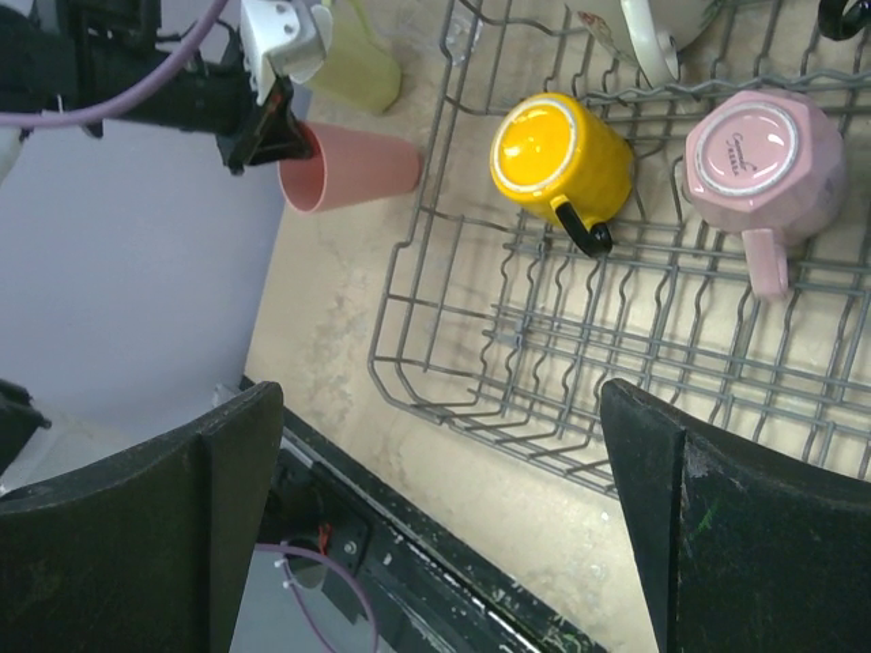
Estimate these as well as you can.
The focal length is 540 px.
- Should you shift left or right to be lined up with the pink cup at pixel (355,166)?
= left
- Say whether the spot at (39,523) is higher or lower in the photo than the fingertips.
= lower
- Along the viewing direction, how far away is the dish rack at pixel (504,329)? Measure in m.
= 0.504
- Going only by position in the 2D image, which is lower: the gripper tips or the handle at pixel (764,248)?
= the gripper tips
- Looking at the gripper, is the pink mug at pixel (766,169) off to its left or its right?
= right
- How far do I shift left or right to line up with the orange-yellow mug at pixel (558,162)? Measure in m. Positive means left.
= -0.082
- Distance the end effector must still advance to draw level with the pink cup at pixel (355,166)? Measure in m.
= 0.361
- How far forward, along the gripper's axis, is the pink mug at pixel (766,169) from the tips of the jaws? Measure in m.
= 0.150
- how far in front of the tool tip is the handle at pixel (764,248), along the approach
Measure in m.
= 0.144
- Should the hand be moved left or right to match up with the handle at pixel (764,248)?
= right
